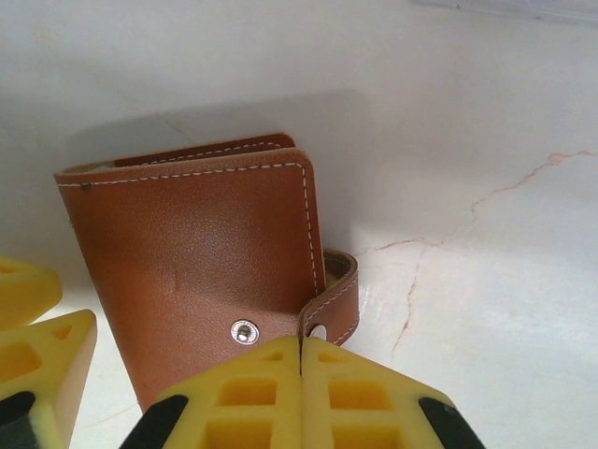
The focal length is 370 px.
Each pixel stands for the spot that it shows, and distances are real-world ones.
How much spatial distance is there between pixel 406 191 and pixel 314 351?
0.065m

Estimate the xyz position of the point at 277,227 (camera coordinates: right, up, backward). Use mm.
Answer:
(-5, -1, -96)

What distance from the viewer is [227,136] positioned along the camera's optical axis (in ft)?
0.378

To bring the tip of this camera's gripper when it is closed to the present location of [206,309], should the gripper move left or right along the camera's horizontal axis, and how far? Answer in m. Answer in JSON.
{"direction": "left", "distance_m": 0.028}

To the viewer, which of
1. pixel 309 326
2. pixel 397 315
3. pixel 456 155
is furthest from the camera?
pixel 397 315

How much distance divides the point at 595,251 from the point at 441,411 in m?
0.110

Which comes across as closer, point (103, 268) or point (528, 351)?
point (103, 268)

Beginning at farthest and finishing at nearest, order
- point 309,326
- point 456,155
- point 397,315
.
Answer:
point 397,315, point 456,155, point 309,326

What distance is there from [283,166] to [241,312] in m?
0.045

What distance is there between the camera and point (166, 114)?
11.3 cm

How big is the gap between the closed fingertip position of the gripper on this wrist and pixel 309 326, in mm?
7

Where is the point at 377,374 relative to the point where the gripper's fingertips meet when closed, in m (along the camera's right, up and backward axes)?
(0.014, 0.004, 0.022)

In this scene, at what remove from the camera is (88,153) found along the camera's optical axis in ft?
0.384

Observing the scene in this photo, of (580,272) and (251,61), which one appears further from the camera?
(580,272)

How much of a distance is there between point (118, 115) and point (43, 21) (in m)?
0.031

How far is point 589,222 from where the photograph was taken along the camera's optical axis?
12.5 cm

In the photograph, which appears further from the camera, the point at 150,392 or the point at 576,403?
the point at 576,403

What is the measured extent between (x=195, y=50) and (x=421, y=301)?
114mm

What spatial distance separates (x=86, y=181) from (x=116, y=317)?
4.5cm

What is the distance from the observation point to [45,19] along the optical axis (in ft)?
0.340

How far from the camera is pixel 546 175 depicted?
12.0cm

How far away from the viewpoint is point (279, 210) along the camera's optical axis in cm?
9.4

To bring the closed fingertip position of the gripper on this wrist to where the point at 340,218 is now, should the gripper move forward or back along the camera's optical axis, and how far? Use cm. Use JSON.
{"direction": "forward", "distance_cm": 3.1}

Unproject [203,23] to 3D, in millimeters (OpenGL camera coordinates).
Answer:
(-27, 57, -104)

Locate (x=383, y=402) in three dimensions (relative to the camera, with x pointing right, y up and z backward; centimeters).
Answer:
(1.6, -3.3, -6.7)

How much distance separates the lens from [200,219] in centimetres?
9.8

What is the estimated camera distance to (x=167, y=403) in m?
0.061
